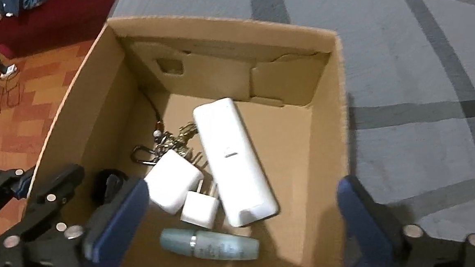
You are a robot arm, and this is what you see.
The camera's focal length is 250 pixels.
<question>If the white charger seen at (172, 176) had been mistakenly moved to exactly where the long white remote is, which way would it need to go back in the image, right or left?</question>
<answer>Left.</answer>
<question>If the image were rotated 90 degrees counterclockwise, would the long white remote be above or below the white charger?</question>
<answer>Above.</answer>
